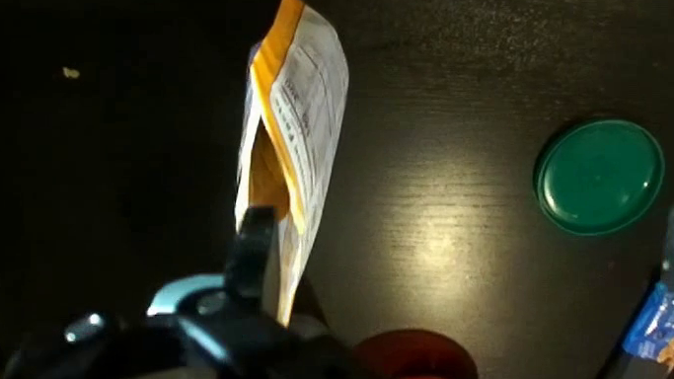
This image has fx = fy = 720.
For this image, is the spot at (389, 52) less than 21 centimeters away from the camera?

Nope.

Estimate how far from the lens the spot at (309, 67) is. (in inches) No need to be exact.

The spot at (309, 67) has a depth from the camera of 13 inches.

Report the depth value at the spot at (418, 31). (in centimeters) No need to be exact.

The spot at (418, 31) lies at roughly 44 centimeters from the camera.

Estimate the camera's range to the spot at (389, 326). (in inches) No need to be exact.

The spot at (389, 326) sits 22 inches from the camera.

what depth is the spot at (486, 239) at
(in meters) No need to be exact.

From the viewpoint of this photo, the spot at (486, 239) is 0.52 meters away.

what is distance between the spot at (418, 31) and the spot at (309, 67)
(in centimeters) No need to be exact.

The vector from the spot at (418, 31) to the spot at (309, 67) has a length of 14 centimeters.

